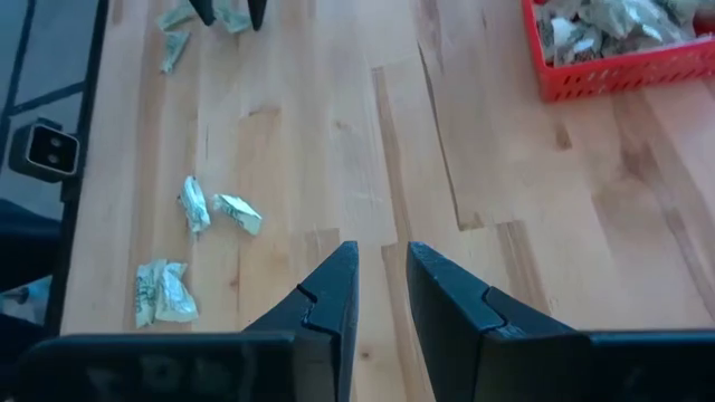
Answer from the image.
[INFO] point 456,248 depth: 25.2 cm.
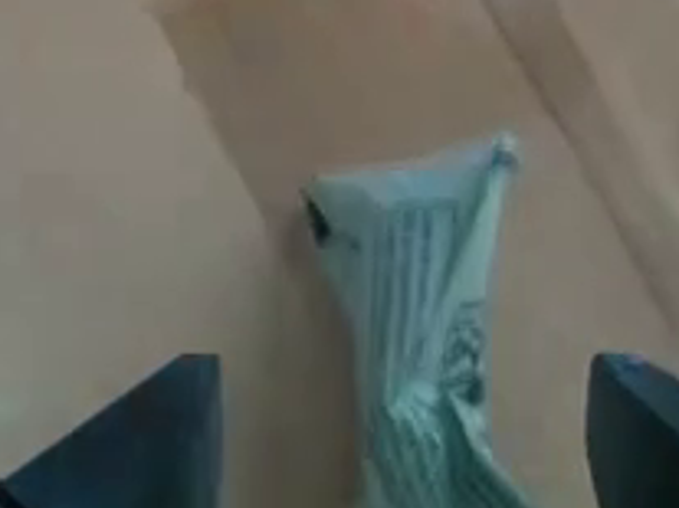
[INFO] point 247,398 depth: 11.7 cm.
